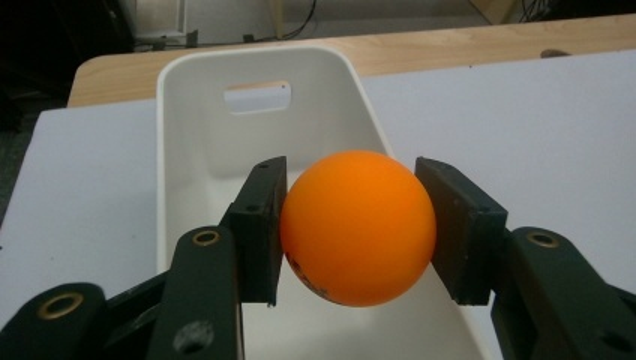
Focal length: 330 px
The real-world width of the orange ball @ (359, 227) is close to 4.1 cm.
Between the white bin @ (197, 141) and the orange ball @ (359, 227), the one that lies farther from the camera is the white bin.
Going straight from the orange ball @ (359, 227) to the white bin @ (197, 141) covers 15.8 cm.
